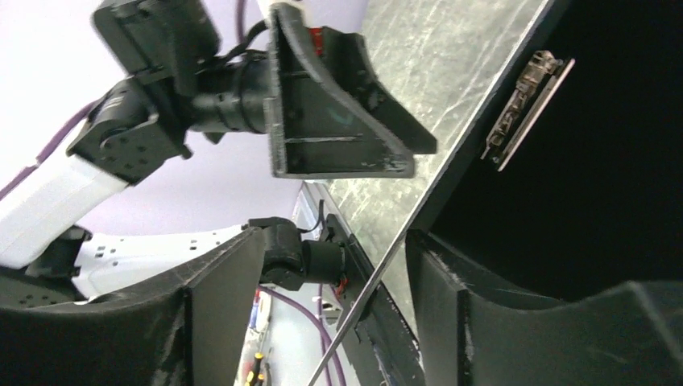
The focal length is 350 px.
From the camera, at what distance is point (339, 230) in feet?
1.833

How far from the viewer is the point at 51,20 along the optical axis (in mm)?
519

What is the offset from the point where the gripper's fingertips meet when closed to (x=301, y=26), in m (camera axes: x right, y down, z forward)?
(-0.021, -0.115, 0.052)

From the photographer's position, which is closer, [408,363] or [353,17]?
[408,363]

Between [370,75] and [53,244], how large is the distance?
401 millimetres

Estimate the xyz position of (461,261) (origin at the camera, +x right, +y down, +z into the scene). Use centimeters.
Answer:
(3.3, 2.1, 10.2)

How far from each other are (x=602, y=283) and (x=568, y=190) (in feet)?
0.210

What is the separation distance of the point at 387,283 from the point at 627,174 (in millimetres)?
279

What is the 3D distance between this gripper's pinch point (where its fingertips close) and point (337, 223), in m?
0.428

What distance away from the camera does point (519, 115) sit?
0.954ft

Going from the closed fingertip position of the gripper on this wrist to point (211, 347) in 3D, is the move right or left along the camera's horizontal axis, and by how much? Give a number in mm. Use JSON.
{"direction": "left", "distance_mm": 31}

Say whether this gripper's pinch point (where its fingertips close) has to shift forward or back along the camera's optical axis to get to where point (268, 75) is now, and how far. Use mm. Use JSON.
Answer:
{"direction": "forward", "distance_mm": 104}

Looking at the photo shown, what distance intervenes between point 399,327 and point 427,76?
29.7 centimetres

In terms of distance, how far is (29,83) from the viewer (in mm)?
542

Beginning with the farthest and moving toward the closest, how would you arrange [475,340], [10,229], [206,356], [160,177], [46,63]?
[160,177]
[46,63]
[10,229]
[206,356]
[475,340]

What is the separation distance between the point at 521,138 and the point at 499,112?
36 mm

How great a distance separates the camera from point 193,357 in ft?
0.273

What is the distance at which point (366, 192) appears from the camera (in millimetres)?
518

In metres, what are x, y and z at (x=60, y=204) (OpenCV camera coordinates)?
(-0.264, 0.012, 0.317)

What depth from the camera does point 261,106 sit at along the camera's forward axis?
258mm

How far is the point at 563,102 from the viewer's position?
25.6 cm

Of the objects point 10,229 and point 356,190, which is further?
point 356,190

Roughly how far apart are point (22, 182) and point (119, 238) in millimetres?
132

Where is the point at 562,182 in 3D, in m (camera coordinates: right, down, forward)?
(0.152, -0.006, 0.246)

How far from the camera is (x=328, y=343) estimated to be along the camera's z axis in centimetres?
53.5

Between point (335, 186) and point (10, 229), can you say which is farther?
point (335, 186)

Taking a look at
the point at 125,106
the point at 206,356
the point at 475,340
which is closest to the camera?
the point at 475,340
